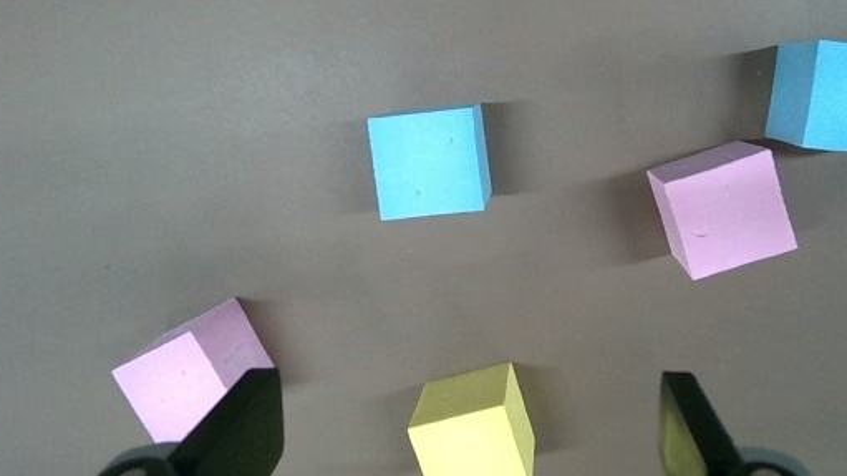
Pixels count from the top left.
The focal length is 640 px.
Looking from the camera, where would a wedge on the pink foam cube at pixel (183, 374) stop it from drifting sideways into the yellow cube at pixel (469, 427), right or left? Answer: Right
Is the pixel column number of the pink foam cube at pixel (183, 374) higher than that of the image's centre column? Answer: No
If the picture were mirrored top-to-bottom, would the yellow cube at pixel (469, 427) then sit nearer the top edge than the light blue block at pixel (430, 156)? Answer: Yes
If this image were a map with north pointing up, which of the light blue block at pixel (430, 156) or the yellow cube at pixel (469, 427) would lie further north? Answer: The light blue block
